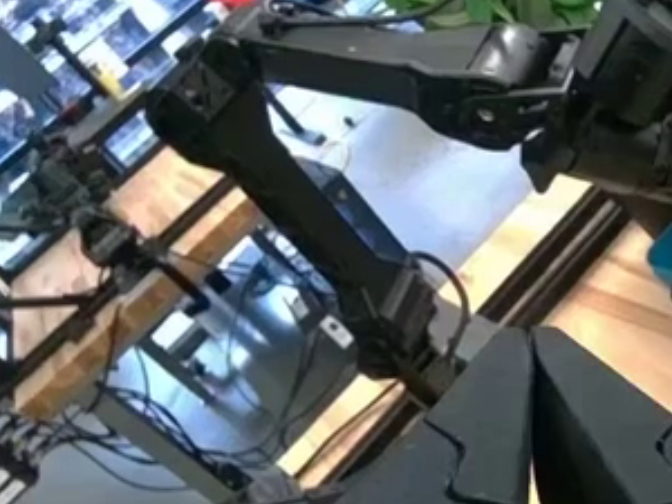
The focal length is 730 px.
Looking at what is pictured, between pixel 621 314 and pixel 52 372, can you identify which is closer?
pixel 621 314

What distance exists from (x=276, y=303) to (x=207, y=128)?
2369mm

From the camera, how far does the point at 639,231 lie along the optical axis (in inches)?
29.01

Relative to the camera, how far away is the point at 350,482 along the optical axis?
0.732 meters

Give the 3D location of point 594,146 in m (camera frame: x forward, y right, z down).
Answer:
(0.412, 0.154, -0.063)

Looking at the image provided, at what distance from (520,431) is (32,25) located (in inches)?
140.77

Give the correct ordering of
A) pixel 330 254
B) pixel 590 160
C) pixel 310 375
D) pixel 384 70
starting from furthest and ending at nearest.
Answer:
pixel 310 375 > pixel 330 254 > pixel 384 70 > pixel 590 160

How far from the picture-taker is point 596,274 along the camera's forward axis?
0.739m

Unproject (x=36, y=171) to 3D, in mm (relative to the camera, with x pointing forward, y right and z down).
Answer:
(1933, -715, -199)

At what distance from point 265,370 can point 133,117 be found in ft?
3.891

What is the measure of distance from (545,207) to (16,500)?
1.397 meters

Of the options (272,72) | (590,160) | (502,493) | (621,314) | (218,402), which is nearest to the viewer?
(502,493)

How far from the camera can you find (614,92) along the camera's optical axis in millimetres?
383

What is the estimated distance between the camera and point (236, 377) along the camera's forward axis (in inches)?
108.21

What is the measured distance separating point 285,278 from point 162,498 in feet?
3.739

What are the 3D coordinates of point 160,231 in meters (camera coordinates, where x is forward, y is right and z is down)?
(1.852, -0.409, -0.050)

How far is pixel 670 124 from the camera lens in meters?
0.399

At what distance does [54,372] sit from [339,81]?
1326mm

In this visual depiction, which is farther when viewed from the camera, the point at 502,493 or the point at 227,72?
the point at 227,72

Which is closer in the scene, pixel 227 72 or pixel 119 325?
pixel 227 72

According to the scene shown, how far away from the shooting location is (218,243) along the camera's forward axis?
1679 millimetres

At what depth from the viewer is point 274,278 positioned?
2.941 m

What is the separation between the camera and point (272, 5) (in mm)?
522
